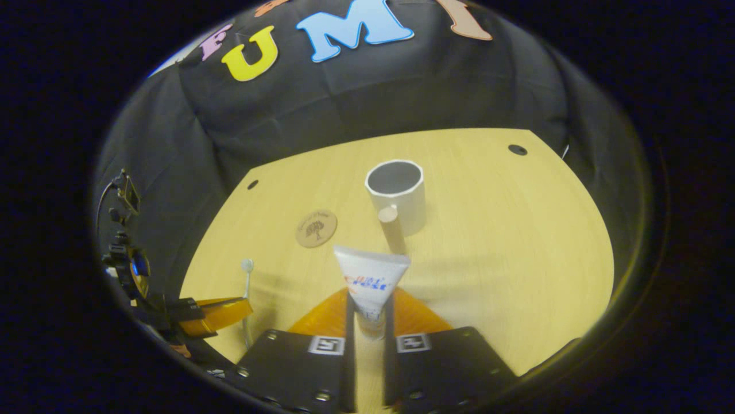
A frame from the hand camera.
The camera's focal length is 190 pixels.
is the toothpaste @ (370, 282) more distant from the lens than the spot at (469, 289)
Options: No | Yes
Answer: No
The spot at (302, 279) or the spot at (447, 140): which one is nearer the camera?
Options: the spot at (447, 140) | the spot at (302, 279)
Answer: the spot at (302, 279)
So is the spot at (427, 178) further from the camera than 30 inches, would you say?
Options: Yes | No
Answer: No
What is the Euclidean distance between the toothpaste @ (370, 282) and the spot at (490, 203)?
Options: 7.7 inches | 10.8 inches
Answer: 10.8 inches
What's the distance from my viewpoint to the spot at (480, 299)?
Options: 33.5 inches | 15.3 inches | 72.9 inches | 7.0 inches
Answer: 7.0 inches
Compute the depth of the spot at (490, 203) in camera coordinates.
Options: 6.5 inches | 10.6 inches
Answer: 10.6 inches
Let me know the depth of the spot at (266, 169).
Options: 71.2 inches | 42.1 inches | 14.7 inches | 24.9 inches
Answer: 24.9 inches
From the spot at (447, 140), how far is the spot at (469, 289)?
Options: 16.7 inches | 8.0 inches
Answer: 16.7 inches
